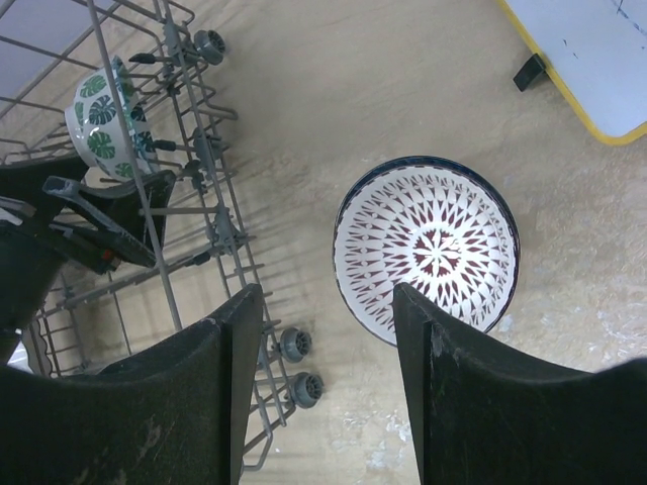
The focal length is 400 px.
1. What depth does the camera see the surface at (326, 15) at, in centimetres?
Roughly 38.1 cm.
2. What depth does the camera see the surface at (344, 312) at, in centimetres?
Roughly 40.1 cm.
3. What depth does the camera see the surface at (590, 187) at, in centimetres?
Roughly 29.3 cm.
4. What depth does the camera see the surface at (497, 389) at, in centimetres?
Roughly 5.6 cm.
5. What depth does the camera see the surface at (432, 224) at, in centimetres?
Roughly 27.4 cm.
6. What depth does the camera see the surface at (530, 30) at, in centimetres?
Roughly 27.9 cm.
